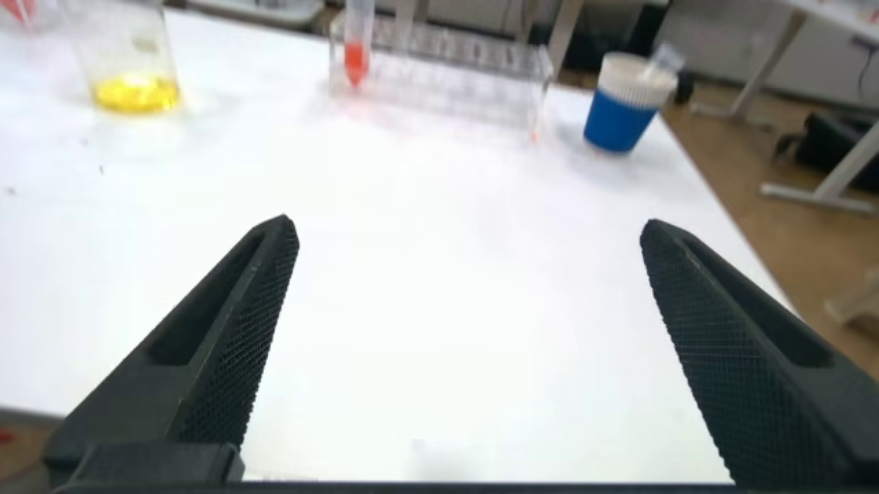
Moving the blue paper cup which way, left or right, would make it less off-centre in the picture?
Left
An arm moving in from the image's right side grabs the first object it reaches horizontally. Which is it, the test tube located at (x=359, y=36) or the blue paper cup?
The blue paper cup
